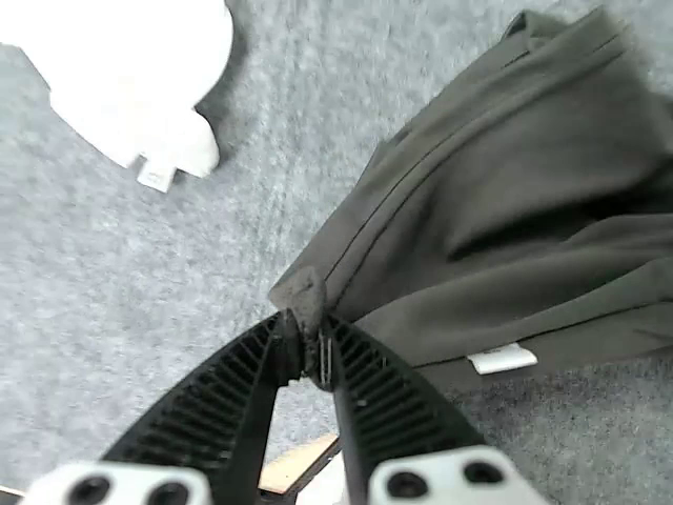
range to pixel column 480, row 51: 22.1 cm
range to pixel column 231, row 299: 24.9 cm
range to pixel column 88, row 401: 26.6 cm
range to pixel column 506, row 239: 19.6 cm
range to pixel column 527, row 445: 23.8 cm
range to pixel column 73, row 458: 27.1 cm
